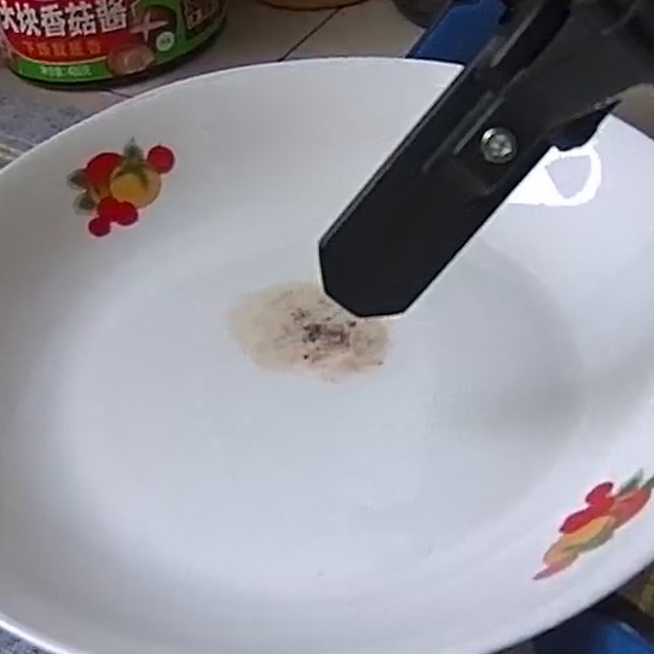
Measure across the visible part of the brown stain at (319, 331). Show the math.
True span ~ 3.6 cm
Opposite edges: (229, 317), (388, 343)
Span in the image = sqrt((388 - 229)**2 + (343 - 317)**2) = 161 px
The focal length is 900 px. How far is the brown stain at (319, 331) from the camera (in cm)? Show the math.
Distance from the camera = focal length * true span / span in the image = 900 * 3.6 / 161 = 20.1 cm
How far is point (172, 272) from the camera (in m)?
0.211
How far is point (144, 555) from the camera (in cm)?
15.4
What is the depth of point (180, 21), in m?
0.321
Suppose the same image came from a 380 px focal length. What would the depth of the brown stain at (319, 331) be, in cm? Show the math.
Distance from the camera = focal length * true span / span in the image = 380 * 3.6 / 161 = 8.5 cm
